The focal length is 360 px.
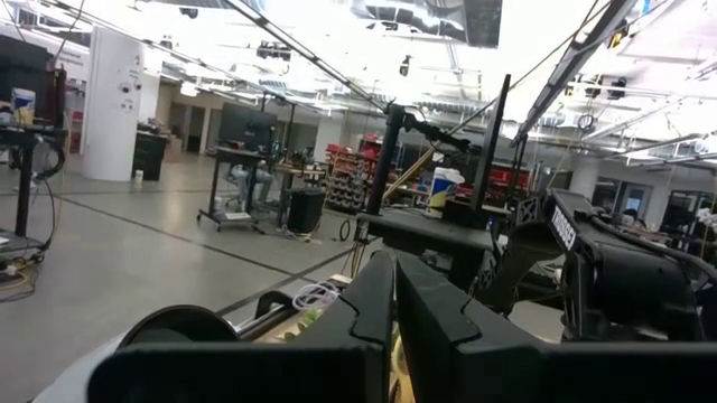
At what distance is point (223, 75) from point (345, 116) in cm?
179.1

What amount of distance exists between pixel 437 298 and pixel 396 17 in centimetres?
413.2

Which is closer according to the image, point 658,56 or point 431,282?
point 431,282

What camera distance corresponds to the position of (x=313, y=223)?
4093mm

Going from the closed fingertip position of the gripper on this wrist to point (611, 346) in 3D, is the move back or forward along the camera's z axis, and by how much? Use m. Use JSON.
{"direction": "back", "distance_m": 0.074}

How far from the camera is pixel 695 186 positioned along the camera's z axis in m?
4.309

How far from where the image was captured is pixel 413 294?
8.0 cm

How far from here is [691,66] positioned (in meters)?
3.626

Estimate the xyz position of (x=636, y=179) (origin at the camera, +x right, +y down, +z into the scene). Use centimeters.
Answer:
(344.7, -32.5, 449.8)

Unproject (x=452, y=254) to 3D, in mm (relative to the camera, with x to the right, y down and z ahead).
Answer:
(270, 147, 1085)

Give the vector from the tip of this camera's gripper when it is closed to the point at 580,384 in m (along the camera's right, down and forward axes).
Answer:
(0.012, -0.001, -0.074)

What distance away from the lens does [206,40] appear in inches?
192.35

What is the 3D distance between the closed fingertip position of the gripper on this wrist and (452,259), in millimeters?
1022

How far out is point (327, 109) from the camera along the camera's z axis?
507.5 cm

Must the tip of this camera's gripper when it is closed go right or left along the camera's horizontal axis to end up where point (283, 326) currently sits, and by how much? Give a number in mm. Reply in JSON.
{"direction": "left", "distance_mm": 139}

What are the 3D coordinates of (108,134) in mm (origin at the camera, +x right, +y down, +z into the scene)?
(-2935, -818, 4157)

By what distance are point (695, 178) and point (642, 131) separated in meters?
0.816

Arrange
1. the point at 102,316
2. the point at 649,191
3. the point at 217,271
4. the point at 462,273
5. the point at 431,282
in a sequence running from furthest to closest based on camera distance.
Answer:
the point at 649,191
the point at 217,271
the point at 102,316
the point at 462,273
the point at 431,282

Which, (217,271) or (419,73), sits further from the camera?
(419,73)

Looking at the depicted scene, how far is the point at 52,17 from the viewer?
3.986 m

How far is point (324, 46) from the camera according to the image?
4824 millimetres

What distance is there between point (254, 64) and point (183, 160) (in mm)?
1804

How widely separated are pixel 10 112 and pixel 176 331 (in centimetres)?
285.3

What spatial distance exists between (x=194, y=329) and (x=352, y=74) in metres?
4.964

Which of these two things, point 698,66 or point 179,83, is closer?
point 698,66

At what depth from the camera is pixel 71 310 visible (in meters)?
1.896

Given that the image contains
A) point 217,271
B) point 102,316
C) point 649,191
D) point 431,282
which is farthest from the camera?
point 649,191
